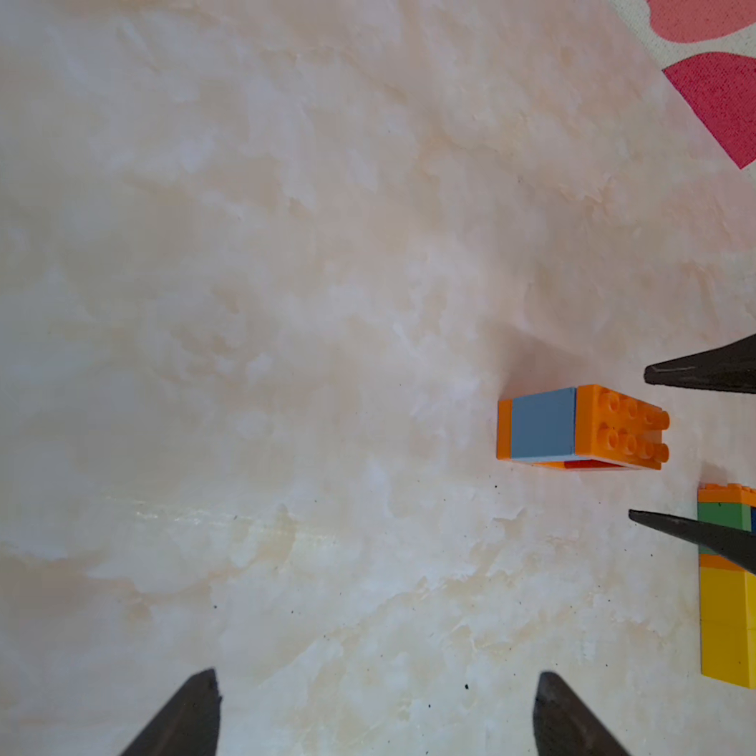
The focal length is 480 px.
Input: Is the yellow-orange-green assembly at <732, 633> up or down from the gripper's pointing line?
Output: down
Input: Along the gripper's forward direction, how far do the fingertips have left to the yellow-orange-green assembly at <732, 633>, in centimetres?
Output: 19.2 cm
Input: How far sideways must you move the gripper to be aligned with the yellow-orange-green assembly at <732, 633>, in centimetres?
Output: 26.8 cm right
